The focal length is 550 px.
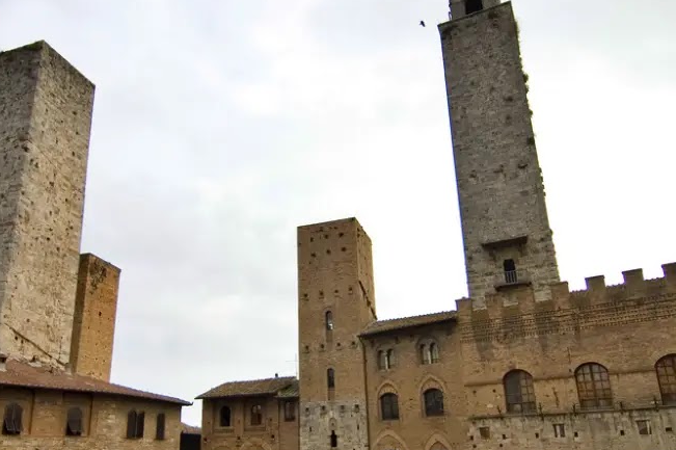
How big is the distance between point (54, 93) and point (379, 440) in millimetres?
24561

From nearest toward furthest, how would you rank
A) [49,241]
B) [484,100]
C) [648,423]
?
[648,423] → [49,241] → [484,100]

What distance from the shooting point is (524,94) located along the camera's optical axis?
30.7 metres

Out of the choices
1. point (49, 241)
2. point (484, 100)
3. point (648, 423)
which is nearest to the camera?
point (648, 423)

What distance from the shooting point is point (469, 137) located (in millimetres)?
31072

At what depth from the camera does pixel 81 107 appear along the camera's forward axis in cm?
3019

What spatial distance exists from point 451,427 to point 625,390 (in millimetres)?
7878

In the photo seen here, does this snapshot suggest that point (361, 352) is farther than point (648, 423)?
Yes

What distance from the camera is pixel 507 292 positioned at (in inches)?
1059

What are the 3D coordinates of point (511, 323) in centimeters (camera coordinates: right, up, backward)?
(813, -469, -2600)

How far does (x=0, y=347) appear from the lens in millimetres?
22401

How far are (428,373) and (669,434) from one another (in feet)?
34.4

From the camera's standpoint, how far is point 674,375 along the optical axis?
22.5 m

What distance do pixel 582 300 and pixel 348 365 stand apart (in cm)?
1244

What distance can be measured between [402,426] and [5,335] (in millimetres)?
19078

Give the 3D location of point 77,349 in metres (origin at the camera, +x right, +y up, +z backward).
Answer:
(-14.05, -6.74, -28.74)

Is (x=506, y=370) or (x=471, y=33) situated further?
(x=471, y=33)

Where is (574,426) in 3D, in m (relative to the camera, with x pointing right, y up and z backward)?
(10.02, -8.57, -23.16)

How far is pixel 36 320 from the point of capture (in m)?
24.6

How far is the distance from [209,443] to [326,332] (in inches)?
397

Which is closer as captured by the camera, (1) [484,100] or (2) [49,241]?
(2) [49,241]

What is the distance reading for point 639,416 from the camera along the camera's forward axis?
2222cm

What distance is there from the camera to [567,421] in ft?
76.6
